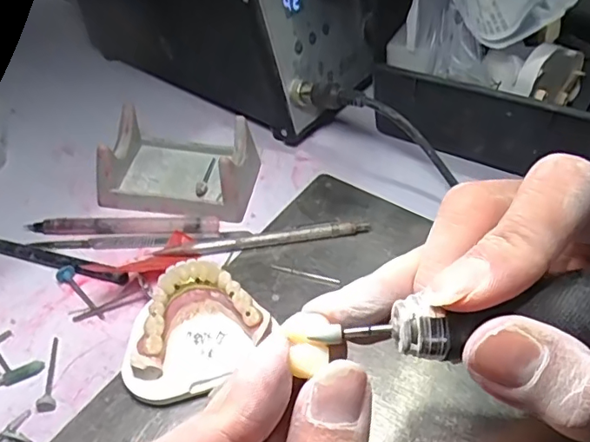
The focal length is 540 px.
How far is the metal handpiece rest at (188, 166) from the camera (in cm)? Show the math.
Edges: (96, 153), (259, 172)
Real span across the line of sight ≈ 11.2 cm
Span in the image = √((259 - 96)² + (172 - 153)²) = 164 px
Depth = focal length × real span / span in the image = 540 × 11.2 / 164 = 36.9 cm
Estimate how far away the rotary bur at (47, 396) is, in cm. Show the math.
Edges: (54, 337), (50, 411)
Real span across the line of sight ≈ 3.9 cm
Span in the image = √((54 - 50)² + (411 - 337)²) = 74 px
Depth = focal length × real span / span in the image = 540 × 3.9 / 74 = 28.5 cm
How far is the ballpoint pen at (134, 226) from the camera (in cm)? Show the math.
Edges: (25, 227), (220, 225)
Real span across the line of sight ≈ 12.6 cm
Span in the image = √((220 - 25)² + (227 - 225)²) = 195 px
Depth = focal length × real span / span in the image = 540 × 12.6 / 195 = 34.9 cm
